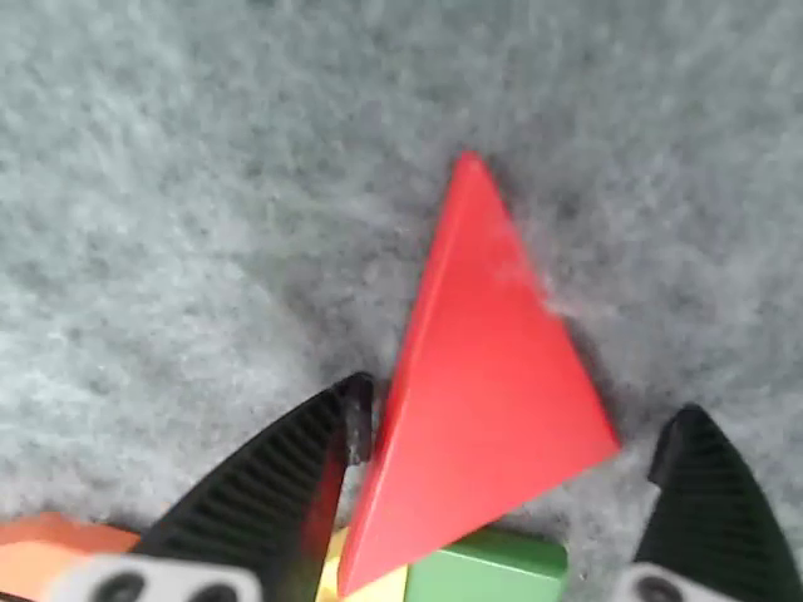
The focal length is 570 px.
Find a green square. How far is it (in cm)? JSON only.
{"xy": [492, 565], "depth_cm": 12.9}
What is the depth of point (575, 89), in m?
0.09
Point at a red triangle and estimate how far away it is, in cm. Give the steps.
Pixel: (494, 419)
Edge pixels: (395, 371), (612, 434)
Size in pixels = sqrt((612 - 395)^2 + (434 - 371)^2) = 226 px
Real size ≈ 4.5 cm
Distance from the camera = focal length * real size / size in pixels = 570 * 4.5 / 226 = 11.3 cm
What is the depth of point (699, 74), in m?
0.08
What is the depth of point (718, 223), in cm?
9.5
